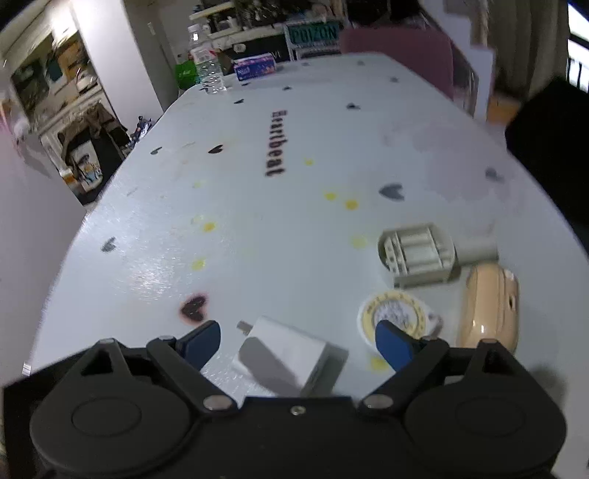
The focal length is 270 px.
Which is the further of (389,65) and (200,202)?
(389,65)

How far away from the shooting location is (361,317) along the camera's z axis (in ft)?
0.581

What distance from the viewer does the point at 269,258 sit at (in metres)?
0.244

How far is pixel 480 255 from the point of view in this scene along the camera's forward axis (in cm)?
19.0

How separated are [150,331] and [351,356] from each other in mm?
175

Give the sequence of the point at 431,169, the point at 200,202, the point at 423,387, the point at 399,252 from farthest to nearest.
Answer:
1. the point at 200,202
2. the point at 431,169
3. the point at 399,252
4. the point at 423,387

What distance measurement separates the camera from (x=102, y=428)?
3.7cm

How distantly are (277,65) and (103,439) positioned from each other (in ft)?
3.094

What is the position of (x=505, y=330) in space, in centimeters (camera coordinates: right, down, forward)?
(12.4, 4.6, 12.7)

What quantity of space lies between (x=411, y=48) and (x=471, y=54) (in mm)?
633

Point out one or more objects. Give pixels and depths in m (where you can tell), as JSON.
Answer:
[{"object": "water bottle", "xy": [210, 70]}, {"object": "round tin", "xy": [398, 313], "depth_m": 0.173}, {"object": "tissue pack", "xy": [254, 66], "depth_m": 0.640}, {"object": "white battery holder", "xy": [416, 254], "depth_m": 0.198}, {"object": "beige case", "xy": [490, 306], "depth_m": 0.139}, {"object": "white charger", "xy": [287, 354], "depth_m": 0.159}]

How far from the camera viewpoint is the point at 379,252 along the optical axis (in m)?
0.204

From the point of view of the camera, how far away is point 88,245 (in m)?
0.316

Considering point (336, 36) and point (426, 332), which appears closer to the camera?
point (426, 332)

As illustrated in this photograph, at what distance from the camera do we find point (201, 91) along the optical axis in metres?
0.698

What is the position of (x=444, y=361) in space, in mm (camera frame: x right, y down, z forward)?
(47, 34, 75)

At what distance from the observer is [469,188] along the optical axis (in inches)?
10.22

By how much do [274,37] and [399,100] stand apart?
4.855ft
